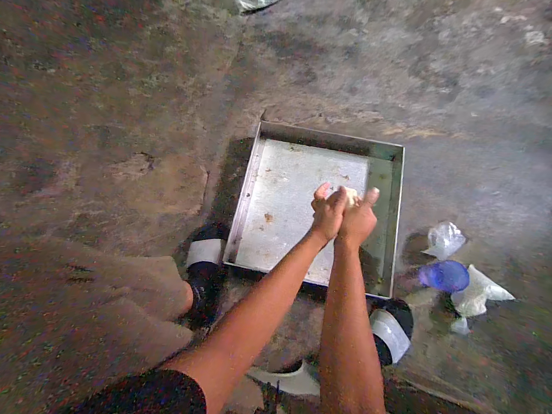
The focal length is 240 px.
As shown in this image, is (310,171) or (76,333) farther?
(310,171)

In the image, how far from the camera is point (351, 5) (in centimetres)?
95.0

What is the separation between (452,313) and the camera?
0.626 meters

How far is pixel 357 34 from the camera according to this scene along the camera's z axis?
0.918 m

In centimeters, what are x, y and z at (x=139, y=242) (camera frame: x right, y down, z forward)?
(-39.5, 10.2, 70.2)

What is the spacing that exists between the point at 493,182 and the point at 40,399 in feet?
3.564

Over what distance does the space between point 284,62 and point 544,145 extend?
34.43 inches

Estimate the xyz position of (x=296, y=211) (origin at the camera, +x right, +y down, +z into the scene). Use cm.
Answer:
(6.4, 1.5, 76.4)

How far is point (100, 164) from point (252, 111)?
0.515 m

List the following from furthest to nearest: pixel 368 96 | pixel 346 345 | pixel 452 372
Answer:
1. pixel 368 96
2. pixel 452 372
3. pixel 346 345

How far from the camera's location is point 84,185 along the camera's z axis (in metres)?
0.750

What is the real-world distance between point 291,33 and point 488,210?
0.896 meters

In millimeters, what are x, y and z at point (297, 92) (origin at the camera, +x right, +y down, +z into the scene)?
(74, -397, 848)

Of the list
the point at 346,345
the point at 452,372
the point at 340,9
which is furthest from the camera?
the point at 340,9

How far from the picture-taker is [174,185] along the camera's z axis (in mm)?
775

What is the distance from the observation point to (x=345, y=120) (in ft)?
2.684

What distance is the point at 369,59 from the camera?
88.6 centimetres

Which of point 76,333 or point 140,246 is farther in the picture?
point 140,246

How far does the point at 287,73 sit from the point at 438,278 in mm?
814

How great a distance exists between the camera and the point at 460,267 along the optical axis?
2.044ft

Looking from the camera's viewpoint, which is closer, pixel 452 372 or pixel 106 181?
pixel 452 372

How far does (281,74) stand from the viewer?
87.5 cm

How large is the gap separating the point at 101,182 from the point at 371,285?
2.861 ft
